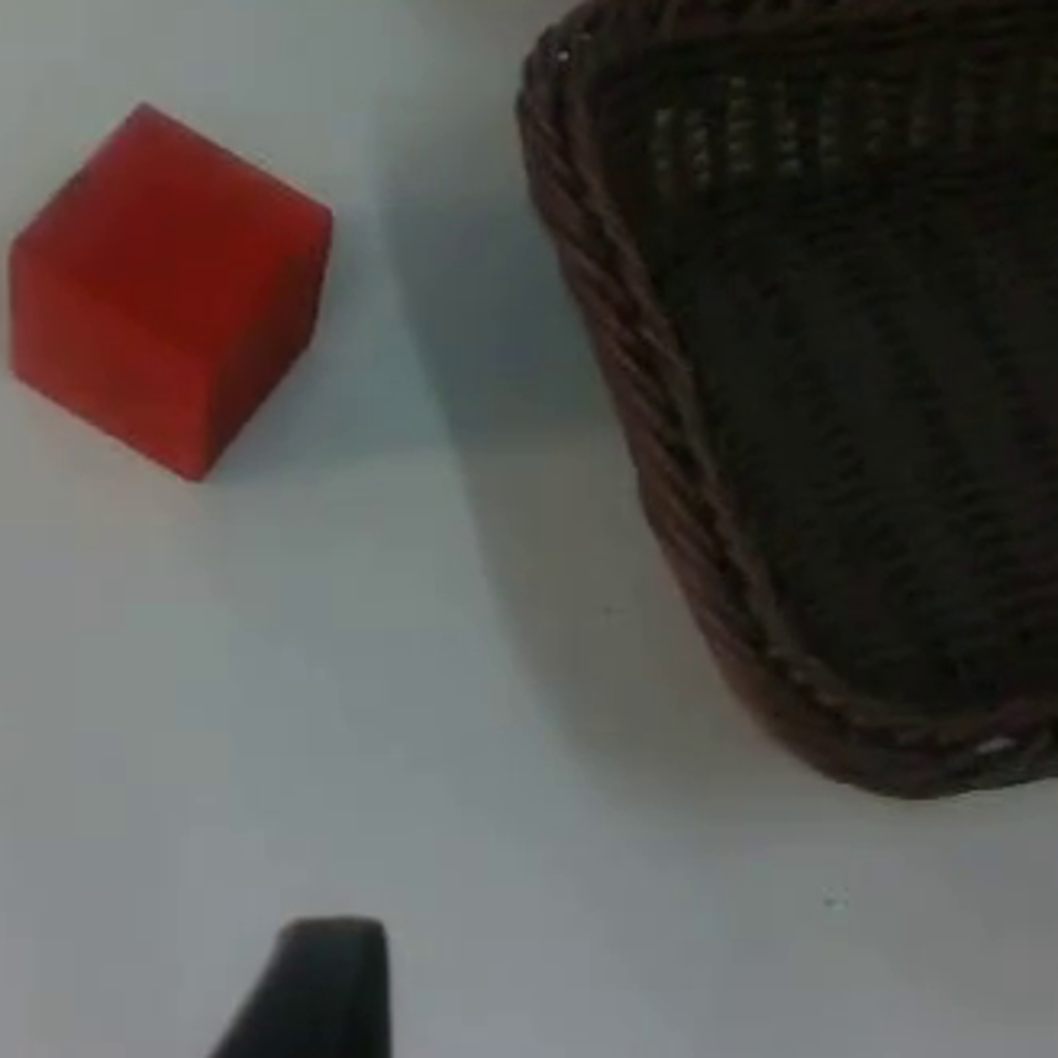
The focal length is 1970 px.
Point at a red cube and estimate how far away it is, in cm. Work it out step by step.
Pixel: (166, 288)
Edge pixels: (86, 418), (242, 158)
Span in pixels = sqrt((242 - 86)**2 + (418 - 158)**2) = 303 px
Actual span ~ 6.6 cm
Depth = focal length * actual span / span in pixels = 1970 * 6.6 / 303 = 42.9 cm
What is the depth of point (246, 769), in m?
0.41
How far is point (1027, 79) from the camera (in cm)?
48.2
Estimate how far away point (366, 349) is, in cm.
46.1
